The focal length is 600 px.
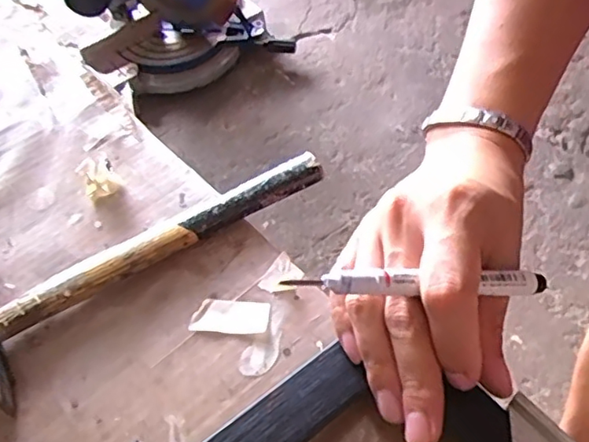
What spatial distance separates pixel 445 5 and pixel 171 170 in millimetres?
1634

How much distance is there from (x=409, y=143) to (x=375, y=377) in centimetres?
123.9

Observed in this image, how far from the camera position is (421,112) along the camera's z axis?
1.530 meters

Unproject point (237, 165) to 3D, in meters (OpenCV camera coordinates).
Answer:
(-0.139, -0.135, 1.462)

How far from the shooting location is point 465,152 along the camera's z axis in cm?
30.8

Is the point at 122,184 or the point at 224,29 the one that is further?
the point at 224,29

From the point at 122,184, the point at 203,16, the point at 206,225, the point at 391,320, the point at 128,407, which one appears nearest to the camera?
the point at 391,320

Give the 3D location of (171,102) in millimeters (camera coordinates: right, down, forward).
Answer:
(-309, -298, 1517)

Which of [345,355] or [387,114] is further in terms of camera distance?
[387,114]

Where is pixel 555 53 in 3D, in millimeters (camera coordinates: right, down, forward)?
(145, -93, 331)

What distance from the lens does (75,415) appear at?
28.3 centimetres

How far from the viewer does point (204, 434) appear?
0.274 m

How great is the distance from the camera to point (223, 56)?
1558 millimetres

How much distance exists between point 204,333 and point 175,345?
1.5 centimetres

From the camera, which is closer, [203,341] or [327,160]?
[203,341]

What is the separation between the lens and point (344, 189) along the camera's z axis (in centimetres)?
132.7

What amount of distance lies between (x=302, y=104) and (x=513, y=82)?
1.237m

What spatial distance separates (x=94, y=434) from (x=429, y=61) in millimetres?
1542

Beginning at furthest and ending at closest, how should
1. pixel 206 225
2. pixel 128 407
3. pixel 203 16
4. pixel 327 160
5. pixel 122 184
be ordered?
pixel 203 16, pixel 327 160, pixel 122 184, pixel 206 225, pixel 128 407

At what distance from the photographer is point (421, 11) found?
175.4 centimetres

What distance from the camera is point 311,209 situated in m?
1.308

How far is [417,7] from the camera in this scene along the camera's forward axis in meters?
1.773

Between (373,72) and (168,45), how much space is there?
0.537 m
